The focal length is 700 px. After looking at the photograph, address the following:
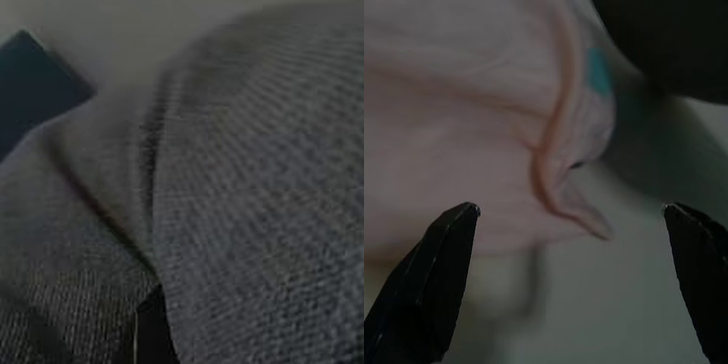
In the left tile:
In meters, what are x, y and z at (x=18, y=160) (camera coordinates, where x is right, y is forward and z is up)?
(-0.033, 0.138, 0.004)

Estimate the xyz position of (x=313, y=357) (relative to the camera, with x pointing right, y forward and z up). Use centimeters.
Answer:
(1.2, 6.1, -1.6)

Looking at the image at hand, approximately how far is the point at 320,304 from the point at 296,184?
0.012 metres

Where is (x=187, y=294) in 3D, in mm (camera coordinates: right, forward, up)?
(1, 75, -12)

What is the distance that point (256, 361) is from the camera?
2.54 inches

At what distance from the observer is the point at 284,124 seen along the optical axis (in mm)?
71

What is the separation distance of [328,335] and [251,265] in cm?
1.0

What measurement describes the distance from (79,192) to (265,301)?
6.3 centimetres

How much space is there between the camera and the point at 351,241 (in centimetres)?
6.2

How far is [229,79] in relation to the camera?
0.087 metres

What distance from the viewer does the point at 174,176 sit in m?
0.086

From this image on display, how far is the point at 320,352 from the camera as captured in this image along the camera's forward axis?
0.200ft

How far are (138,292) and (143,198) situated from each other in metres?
0.015

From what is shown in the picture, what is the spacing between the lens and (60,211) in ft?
0.389

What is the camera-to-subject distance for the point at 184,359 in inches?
2.92

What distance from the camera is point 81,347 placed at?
101 millimetres
